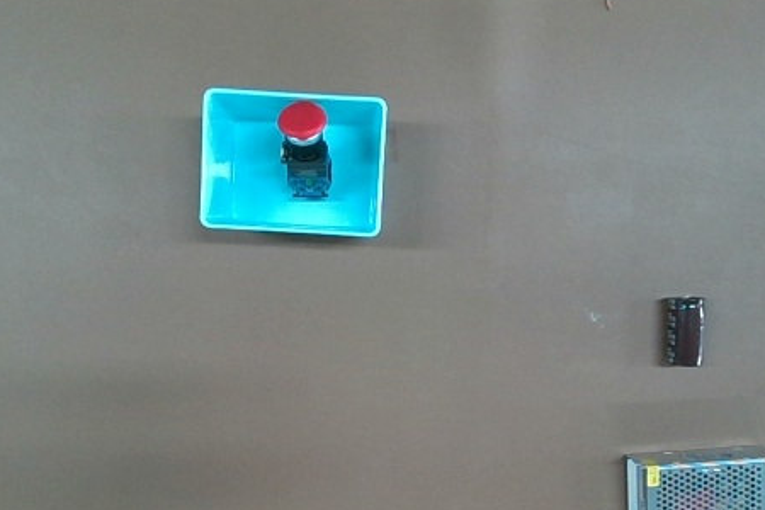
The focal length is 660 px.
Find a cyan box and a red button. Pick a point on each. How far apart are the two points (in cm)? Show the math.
Cyan box: pixel (238, 177), depth ≈ 58.4 cm
Red button: pixel (300, 123), depth ≈ 50.4 cm
Difference in the image plane ≈ 6.8 cm
Depth difference = 58.4 - 50.4 = 8.0 cm
Distance = sqrt(difference in the image plane^2 + depth difference^2) = sqrt(6.8^2 + 8.0^2) = 10.5 cm
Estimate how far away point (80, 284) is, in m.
0.60
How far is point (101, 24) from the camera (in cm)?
57.1
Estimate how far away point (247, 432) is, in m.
0.61
